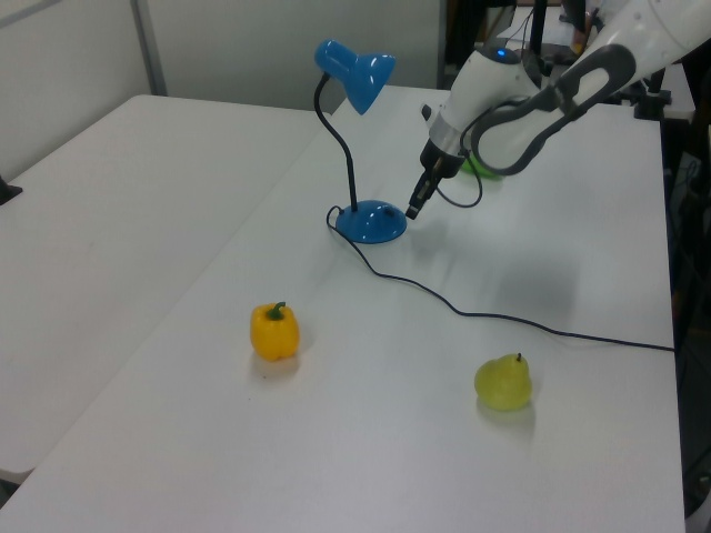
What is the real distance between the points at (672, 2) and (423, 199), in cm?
48.8
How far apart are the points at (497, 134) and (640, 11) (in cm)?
24.3
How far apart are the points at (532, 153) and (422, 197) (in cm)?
24.9
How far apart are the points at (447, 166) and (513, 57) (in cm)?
21.1
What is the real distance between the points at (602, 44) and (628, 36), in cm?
3.3
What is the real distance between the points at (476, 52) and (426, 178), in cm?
23.3
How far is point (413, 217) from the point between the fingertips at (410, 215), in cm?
1.2
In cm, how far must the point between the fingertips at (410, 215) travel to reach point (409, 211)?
2.3
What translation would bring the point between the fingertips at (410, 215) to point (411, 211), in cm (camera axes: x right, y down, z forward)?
0.0, -0.7, -2.4
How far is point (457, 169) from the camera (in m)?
1.186
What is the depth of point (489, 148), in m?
1.009
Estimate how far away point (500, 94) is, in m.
1.068
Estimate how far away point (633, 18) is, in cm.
90.1
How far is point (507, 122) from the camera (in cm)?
99.0
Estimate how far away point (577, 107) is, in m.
0.944
